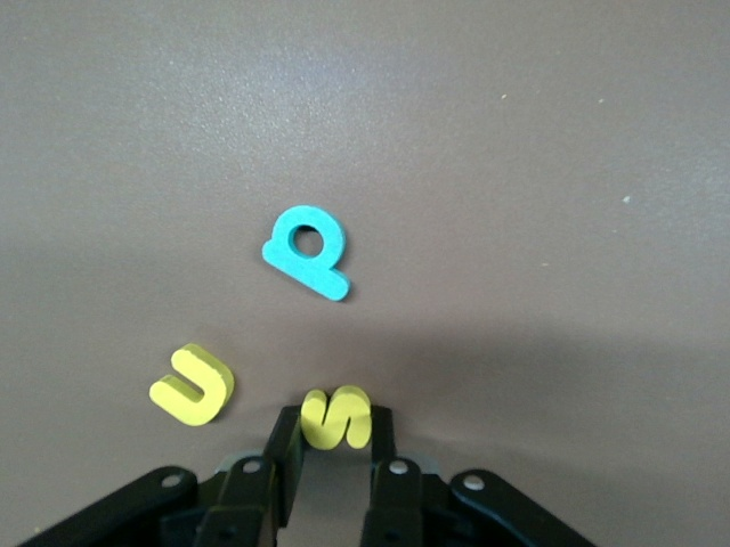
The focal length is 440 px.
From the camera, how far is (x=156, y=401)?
6.05 inches

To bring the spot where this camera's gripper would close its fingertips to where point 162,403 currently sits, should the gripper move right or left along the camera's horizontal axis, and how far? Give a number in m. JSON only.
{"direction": "left", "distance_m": 0.061}

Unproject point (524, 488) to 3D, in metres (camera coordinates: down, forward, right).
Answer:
(0.077, 0.157, 0.056)

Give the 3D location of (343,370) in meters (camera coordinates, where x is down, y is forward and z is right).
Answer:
(0.034, 0.157, -0.009)

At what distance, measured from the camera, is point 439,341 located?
0.507ft

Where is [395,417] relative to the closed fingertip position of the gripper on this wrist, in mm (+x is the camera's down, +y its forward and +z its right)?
(-9, -6, 21)

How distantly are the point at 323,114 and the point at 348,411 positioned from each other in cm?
10.2

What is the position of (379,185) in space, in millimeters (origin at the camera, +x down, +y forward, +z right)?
(-31, 151, 4)

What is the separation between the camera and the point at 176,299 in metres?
0.158

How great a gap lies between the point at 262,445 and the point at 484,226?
4.40 inches

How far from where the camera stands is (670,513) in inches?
6.11

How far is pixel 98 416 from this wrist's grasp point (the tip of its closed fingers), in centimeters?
9.0

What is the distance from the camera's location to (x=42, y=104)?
15.5 cm

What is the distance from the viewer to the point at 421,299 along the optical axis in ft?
0.504

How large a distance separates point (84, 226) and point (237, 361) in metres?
0.074

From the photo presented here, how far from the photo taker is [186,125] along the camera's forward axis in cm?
15.3

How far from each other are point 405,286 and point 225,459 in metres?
0.091

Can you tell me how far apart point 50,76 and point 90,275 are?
0.233ft

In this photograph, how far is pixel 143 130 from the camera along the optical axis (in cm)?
15.4

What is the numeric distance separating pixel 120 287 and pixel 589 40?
0.182m

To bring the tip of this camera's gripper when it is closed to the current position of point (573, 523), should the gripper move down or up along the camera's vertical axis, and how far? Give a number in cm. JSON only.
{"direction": "down", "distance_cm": 3.0}

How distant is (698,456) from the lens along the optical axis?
153mm
